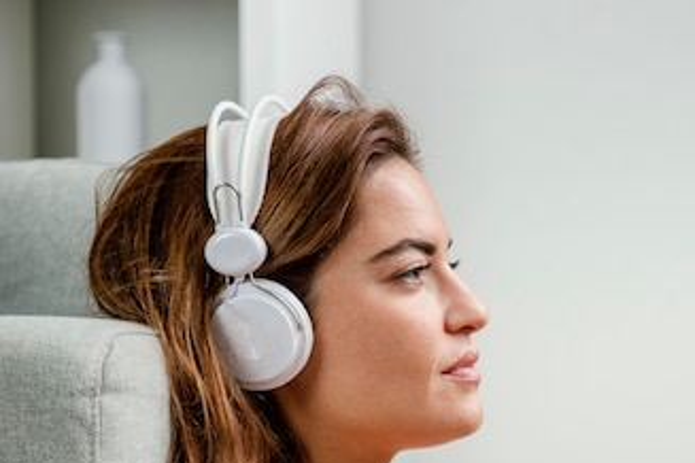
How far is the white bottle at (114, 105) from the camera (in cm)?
275.5
